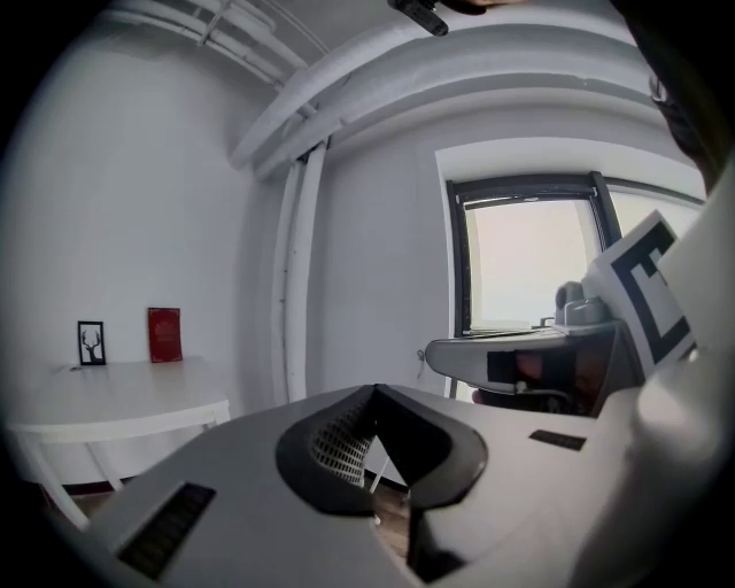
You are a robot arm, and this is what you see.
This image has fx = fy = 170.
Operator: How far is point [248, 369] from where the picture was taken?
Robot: 93.5 centimeters
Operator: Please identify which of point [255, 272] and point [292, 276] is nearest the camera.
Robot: point [292, 276]
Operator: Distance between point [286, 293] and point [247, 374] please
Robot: 66.4 centimeters
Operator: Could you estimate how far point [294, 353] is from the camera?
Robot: 74.1 centimeters
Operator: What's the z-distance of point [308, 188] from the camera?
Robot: 79.2 centimeters
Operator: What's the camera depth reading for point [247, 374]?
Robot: 92.4 centimeters
